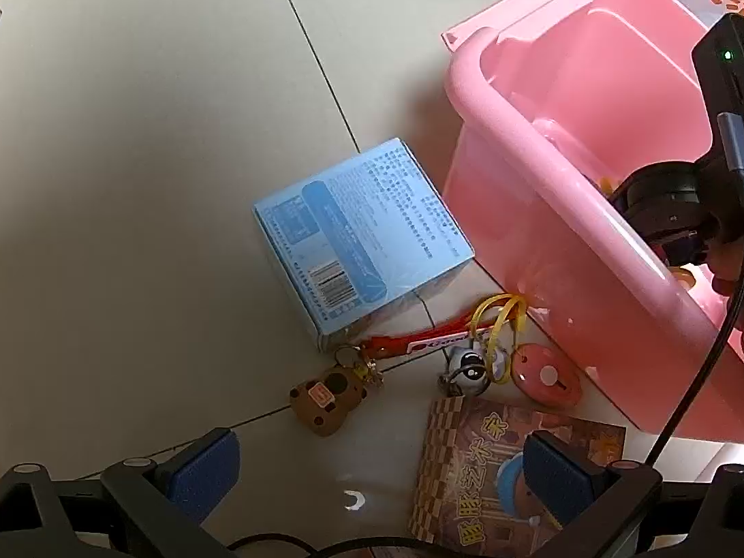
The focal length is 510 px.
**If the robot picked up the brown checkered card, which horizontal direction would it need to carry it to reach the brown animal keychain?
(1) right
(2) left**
(2) left

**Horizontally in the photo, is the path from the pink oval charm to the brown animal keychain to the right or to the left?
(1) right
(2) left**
(2) left

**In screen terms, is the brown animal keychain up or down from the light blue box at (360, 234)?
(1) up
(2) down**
(2) down

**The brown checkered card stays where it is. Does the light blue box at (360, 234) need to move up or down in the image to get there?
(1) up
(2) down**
(2) down

